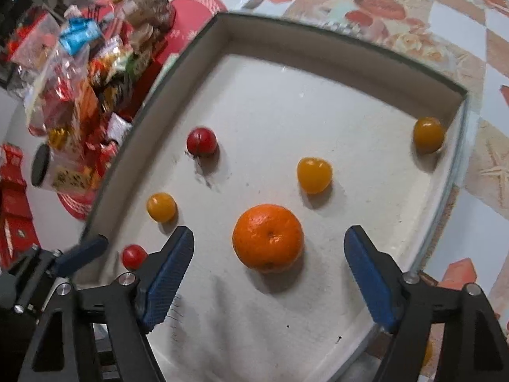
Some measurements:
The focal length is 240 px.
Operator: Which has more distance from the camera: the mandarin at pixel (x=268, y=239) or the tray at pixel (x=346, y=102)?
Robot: tray
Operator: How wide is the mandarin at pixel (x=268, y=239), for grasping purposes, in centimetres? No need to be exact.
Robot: 4
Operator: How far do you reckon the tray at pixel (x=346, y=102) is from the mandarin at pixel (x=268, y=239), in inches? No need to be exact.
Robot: 4
